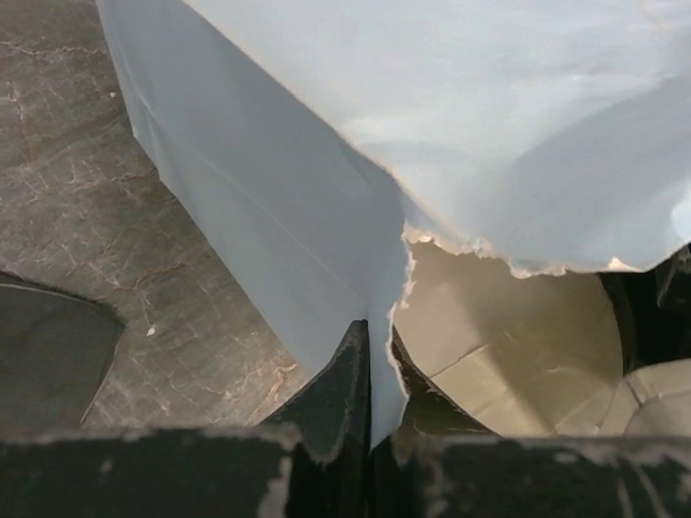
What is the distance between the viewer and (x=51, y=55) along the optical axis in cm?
28.1

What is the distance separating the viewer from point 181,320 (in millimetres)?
306

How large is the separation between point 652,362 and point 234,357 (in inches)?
8.85

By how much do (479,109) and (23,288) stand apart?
0.777 feet

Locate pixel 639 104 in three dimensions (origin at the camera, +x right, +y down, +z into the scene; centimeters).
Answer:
(7.3, -3.8, 12.5)

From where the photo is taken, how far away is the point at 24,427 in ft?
0.821

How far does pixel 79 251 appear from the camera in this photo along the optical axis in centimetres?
28.4

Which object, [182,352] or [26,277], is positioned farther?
[182,352]

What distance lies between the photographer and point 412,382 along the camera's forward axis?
9.6 cm

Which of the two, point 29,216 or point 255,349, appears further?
point 255,349

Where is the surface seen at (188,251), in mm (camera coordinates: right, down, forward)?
(-90, -4, 309)

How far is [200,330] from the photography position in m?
0.311

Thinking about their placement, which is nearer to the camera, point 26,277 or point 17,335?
point 17,335

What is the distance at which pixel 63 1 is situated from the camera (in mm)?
284

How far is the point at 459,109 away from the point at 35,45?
0.829ft

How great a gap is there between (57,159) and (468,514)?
0.995 feet

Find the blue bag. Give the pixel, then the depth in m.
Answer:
[488, 94], 0.127 m

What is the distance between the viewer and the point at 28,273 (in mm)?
274
